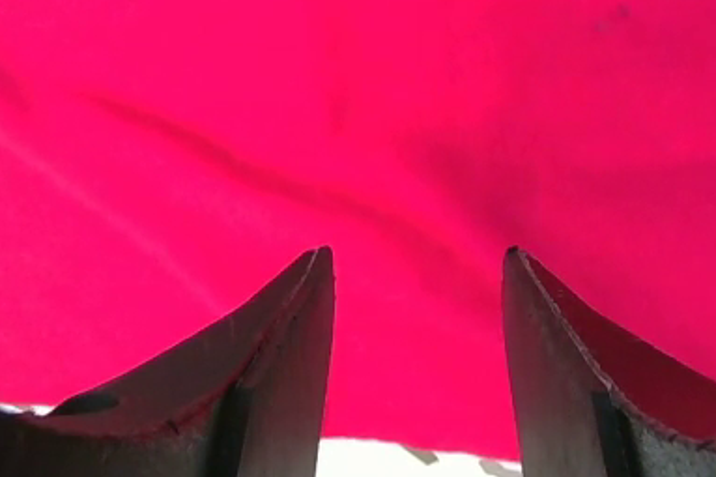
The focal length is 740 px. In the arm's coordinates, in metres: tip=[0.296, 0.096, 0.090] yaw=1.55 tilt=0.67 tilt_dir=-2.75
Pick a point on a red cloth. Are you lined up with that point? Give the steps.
Red cloth: pixel (189, 2)
Spot straight below the gripper: (497, 172)
Error right in the image ≈ -0.099 m
Error up in the image ≈ 0.049 m
Image right, in the arm's axes = (cos(yaw), sin(yaw)) = (cos(1.55), sin(1.55)) = (0.021, 1.000)
Image up, in the arm's axes = (-sin(yaw), cos(yaw)) = (-1.000, 0.021)
Move = error right × image right + error up × image up = -0.099 × (0.021, 1.000) + 0.049 × (-1.000, 0.021) = (-0.051, -0.098) m
Goal = tip + move = (0.296, 0.096) + (-0.051, -0.098) = (0.245, -0.002) m
Length of the move = √((-0.051)² + (-0.098)²) = 0.110 m
Lined up (within 0.02 m)? 0.110 ≥ 0.02, so no
